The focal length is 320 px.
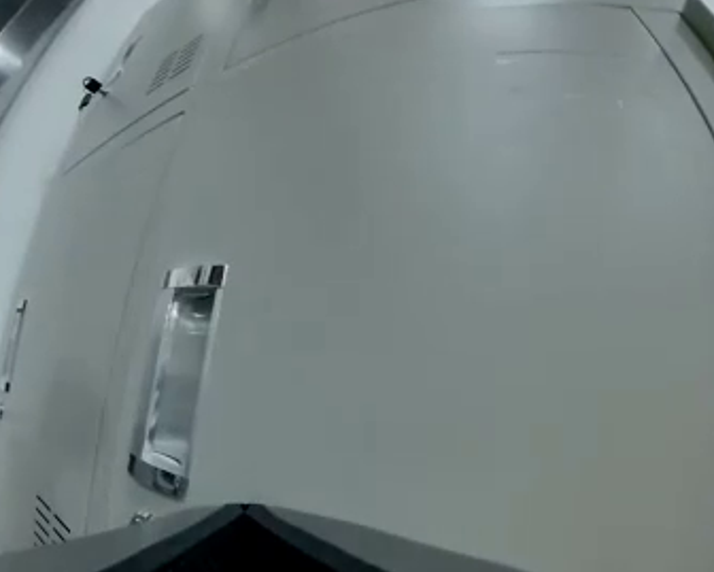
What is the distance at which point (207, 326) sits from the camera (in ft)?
0.43

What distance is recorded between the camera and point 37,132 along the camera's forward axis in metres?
0.32

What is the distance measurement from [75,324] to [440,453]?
0.25 metres

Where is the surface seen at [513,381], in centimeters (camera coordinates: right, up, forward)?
(4.6, -2.6, 9.2)

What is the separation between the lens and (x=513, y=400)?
90mm

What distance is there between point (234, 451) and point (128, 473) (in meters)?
0.07

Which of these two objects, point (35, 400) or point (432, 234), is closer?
point (432, 234)

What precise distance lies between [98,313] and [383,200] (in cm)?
19.0

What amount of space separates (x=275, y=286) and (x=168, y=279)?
0.07 metres

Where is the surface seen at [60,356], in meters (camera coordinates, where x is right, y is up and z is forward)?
(-0.221, -0.045, 0.171)

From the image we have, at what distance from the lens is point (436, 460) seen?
0.288 ft

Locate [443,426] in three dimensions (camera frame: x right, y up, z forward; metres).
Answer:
(0.027, -0.040, 0.091)

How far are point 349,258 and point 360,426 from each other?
6.0 cm

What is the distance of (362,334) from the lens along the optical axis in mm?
110

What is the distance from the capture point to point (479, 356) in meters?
0.10

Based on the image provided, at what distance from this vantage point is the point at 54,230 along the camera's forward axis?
256 millimetres

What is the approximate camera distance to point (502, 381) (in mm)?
93

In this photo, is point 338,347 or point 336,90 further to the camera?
point 336,90

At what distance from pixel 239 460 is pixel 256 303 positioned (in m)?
0.06

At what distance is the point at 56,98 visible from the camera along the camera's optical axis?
0.35 metres

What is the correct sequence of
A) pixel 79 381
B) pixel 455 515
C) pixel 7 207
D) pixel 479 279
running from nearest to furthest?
pixel 455 515 < pixel 479 279 < pixel 79 381 < pixel 7 207

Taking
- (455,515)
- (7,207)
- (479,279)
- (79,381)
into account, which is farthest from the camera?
(7,207)

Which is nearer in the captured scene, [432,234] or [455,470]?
[455,470]
